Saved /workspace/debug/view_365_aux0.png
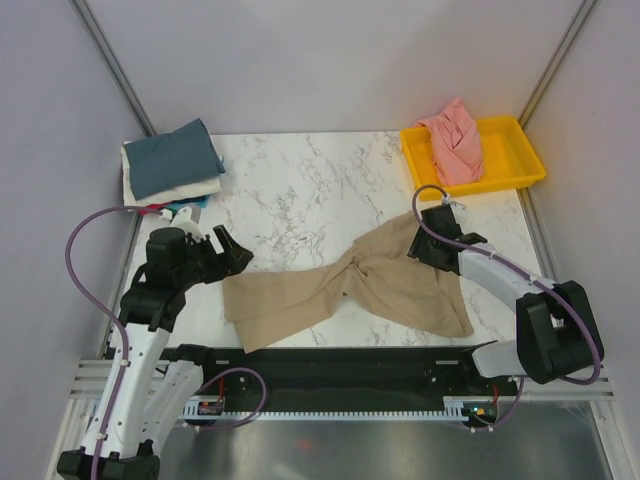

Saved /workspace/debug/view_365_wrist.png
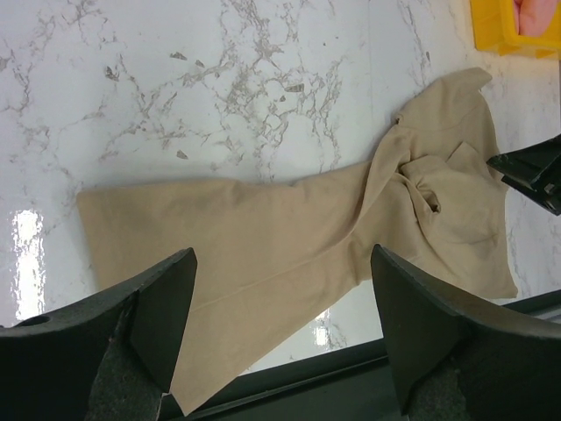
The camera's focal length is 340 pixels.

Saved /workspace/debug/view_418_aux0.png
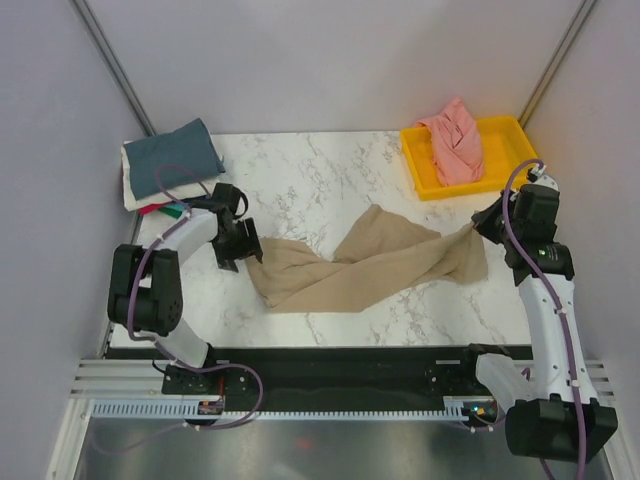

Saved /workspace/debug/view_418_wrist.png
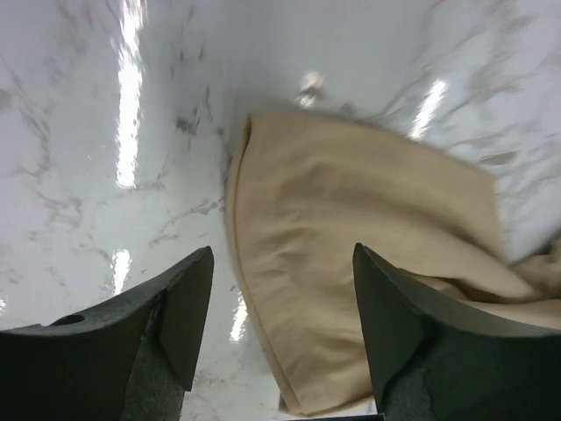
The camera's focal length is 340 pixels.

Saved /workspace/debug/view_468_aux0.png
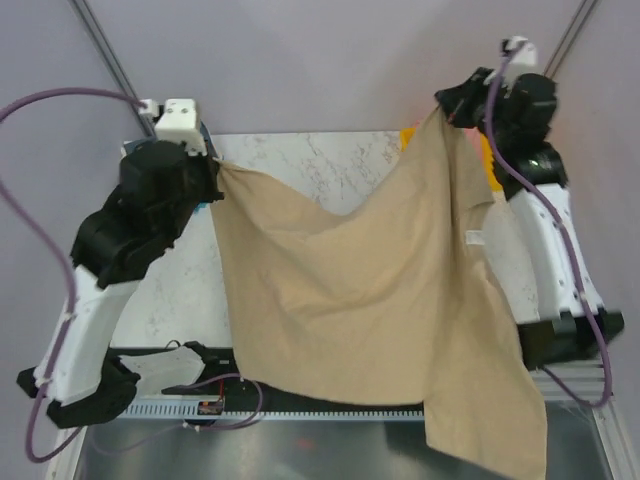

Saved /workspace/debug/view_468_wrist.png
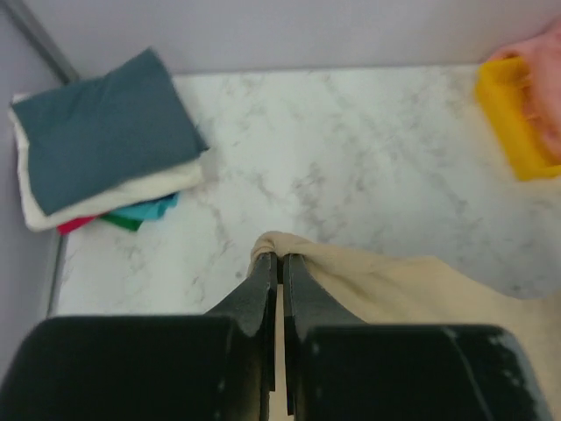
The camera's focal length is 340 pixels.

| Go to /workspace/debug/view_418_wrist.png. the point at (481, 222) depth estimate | 22.6 cm |
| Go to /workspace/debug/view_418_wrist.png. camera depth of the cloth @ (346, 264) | 23.3 cm |
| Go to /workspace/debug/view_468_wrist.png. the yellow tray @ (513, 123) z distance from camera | 65.3 cm |
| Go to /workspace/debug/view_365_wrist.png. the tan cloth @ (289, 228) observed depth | 36.9 cm |
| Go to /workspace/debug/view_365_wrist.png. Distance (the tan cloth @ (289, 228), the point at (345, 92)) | 18.0 cm |
